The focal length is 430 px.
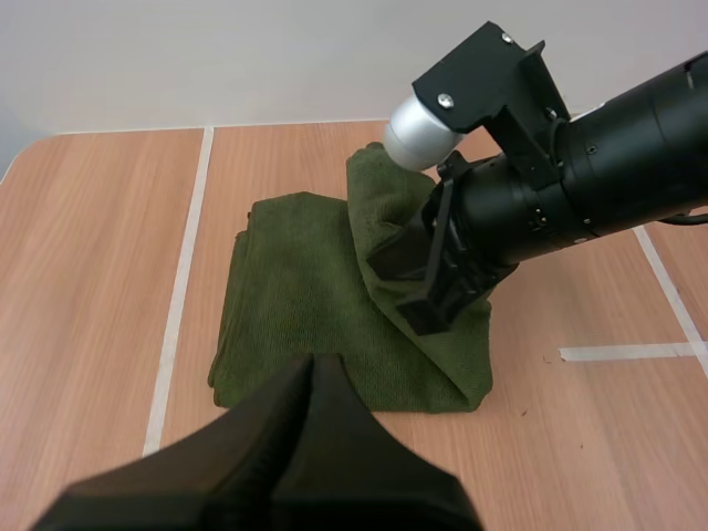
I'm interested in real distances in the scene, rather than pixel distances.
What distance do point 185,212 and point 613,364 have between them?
0.419 meters

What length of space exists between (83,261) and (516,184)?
1.307 ft

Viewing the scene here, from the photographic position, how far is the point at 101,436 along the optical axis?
0.322m

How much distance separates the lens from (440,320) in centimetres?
19.1

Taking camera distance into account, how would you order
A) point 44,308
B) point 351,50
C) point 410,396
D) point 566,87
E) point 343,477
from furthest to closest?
point 566,87 → point 351,50 → point 44,308 → point 410,396 → point 343,477

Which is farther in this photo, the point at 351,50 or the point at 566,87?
the point at 566,87

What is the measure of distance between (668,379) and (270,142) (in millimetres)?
448

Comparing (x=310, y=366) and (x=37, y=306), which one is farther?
(x=37, y=306)

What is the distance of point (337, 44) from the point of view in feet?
1.410

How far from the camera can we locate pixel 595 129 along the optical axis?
0.179 meters

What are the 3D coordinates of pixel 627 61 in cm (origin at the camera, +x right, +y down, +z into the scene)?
(29.0, -22.0, 46.4)

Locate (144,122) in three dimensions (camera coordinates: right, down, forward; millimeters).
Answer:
(-253, -164, 496)

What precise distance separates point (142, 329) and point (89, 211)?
160 mm

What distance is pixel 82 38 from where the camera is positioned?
1.340 ft

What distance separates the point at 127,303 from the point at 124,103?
0.239m

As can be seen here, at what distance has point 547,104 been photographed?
0.644 ft

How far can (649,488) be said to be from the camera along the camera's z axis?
301mm

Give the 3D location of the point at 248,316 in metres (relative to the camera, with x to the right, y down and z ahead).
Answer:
(-0.096, 0.045, 0.362)

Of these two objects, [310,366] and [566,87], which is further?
[566,87]

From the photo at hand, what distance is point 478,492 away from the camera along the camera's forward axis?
11.82 inches

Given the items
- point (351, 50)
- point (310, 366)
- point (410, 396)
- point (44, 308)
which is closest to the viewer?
point (310, 366)

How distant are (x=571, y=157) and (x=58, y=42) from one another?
47.5 cm

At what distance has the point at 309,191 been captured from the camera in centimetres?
45.2
